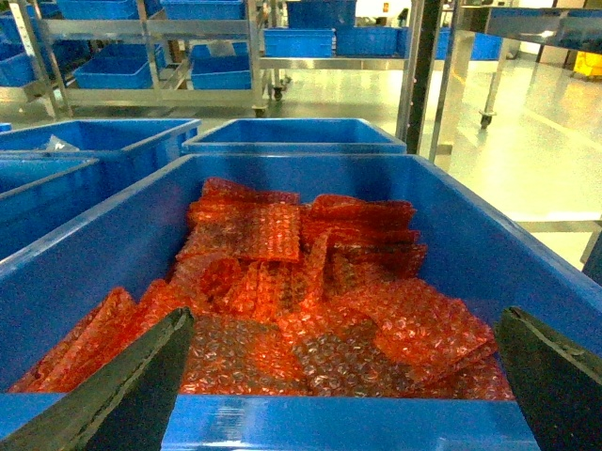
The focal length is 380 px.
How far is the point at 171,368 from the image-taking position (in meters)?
0.087

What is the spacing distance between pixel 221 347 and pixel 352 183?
0.364 metres

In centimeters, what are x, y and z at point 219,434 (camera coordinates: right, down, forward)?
(-2.9, 6.7, 12.5)

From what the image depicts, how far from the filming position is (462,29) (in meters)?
0.733

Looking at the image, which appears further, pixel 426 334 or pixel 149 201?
pixel 149 201

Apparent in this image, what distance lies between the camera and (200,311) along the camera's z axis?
11.91 inches

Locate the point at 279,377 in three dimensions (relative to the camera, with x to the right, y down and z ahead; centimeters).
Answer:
(-1.8, 9.5, 24.9)

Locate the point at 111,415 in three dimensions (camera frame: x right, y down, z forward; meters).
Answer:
(-0.034, 0.031, 0.065)

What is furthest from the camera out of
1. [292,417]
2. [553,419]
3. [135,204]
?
[135,204]

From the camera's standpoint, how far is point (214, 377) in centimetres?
23.7

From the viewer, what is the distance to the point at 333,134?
3.249 feet

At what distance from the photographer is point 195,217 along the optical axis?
0.498 metres

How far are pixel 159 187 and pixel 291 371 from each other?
0.274 metres

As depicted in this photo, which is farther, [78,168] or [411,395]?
[78,168]

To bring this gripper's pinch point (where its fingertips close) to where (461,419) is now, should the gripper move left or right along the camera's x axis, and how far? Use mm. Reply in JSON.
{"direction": "right", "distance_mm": 43}

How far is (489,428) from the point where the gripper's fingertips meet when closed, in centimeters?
7.1

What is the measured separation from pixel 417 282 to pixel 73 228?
11.06 inches

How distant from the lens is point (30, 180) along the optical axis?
22.04 inches

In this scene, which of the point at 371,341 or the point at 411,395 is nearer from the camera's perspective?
the point at 411,395

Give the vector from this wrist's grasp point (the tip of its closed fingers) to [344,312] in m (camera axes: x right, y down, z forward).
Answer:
(0.022, 0.041, 0.207)

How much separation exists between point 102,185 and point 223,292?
335mm

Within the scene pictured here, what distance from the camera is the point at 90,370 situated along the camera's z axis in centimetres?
23.1

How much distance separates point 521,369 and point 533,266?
17.7 centimetres

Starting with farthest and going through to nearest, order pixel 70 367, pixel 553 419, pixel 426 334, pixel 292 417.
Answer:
pixel 426 334
pixel 70 367
pixel 292 417
pixel 553 419

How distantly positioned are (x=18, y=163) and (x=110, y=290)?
15.01 inches

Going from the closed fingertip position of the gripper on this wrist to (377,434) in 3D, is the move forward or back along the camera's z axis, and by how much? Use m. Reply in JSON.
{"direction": "forward", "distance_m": 0.023}

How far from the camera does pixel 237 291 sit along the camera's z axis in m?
0.341
